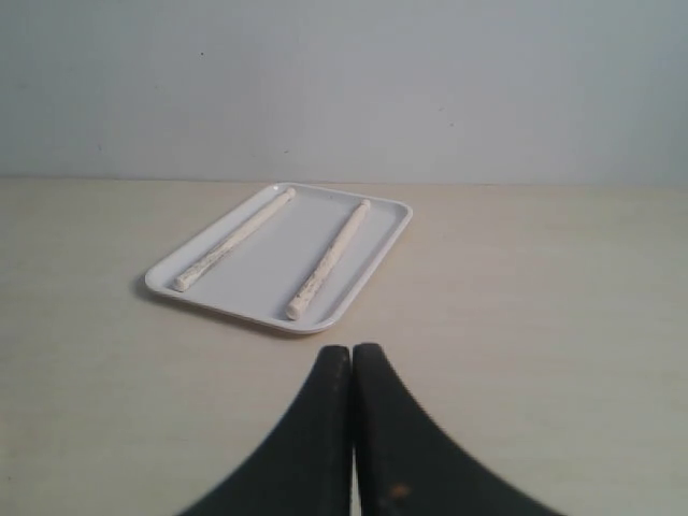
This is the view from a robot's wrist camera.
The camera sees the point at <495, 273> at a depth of 509 millimetres.
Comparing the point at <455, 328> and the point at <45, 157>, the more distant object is the point at <45, 157>.
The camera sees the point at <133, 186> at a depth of 700 millimetres.
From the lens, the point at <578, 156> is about 660 millimetres away.
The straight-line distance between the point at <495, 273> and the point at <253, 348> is 241 millimetres.
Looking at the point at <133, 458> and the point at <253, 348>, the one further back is the point at <253, 348>.
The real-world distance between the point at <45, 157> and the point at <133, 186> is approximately 133 millimetres.
